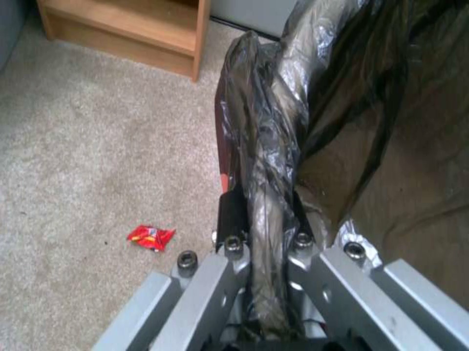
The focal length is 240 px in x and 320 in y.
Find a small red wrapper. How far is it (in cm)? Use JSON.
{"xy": [151, 237], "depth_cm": 43.3}
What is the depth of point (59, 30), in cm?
63.5
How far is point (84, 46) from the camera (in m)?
0.655
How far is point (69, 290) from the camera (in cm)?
37.2
